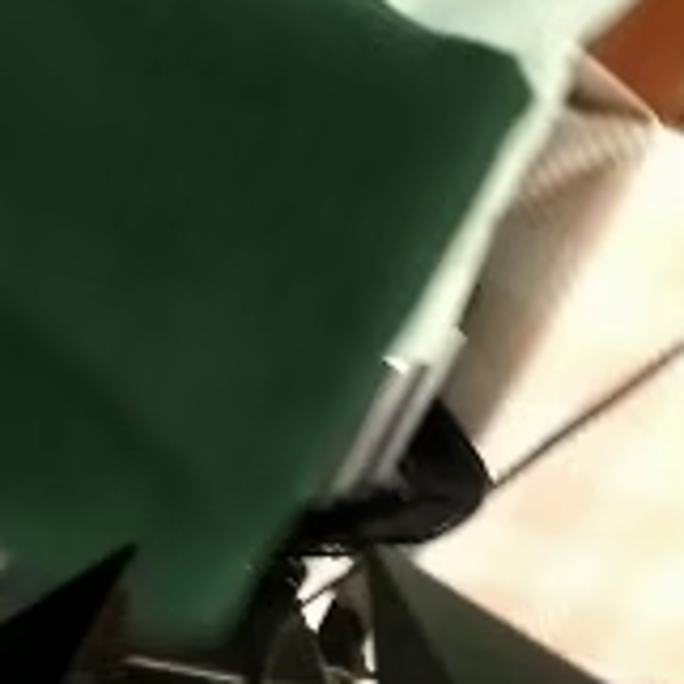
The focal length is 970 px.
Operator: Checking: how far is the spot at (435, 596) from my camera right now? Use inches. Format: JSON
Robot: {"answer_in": 6.5}
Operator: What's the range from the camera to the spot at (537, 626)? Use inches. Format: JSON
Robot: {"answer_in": 22.2}
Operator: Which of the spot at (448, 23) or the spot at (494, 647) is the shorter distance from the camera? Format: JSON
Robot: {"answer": "spot at (494, 647)"}
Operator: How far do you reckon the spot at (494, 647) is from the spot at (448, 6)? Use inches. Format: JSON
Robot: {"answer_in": 12.5}
